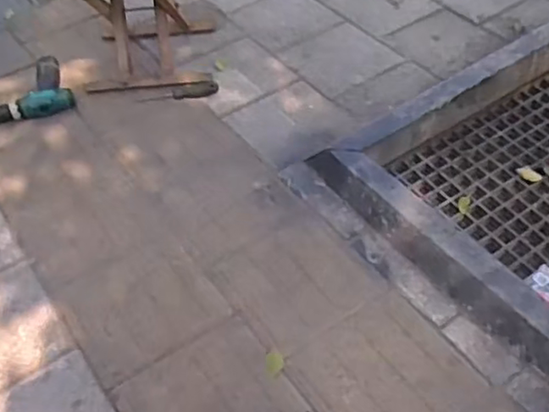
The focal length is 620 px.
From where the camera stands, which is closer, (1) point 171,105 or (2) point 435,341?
(2) point 435,341

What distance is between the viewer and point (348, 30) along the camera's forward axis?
65.13 inches

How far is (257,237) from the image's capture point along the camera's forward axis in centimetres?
122.4

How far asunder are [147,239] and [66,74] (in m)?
0.646

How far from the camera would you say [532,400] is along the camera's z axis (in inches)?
37.27

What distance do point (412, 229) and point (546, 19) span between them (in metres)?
0.814

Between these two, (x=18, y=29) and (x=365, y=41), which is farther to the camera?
(x=18, y=29)

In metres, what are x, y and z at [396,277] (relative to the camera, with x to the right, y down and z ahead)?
(0.225, 0.132, 1.133)

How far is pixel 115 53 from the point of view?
158.2 cm

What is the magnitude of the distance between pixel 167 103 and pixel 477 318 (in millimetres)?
896

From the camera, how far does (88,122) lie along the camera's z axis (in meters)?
1.513

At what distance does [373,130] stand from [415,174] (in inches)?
5.27

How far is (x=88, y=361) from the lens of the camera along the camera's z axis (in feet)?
3.501

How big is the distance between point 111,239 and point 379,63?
778 millimetres

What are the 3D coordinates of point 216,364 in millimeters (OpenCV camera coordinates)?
(-96, 267, 1051)

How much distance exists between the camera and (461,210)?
127.1 centimetres

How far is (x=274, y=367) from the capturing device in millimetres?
1039

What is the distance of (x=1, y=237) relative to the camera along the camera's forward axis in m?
1.284

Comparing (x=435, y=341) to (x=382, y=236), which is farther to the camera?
(x=382, y=236)

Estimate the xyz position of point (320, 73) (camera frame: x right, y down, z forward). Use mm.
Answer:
(115, -325, 1534)

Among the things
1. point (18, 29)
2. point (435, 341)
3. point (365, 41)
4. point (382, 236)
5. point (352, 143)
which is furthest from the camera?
point (18, 29)

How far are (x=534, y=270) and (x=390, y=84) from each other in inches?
22.18

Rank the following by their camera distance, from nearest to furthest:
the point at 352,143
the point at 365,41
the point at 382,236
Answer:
the point at 382,236 < the point at 352,143 < the point at 365,41
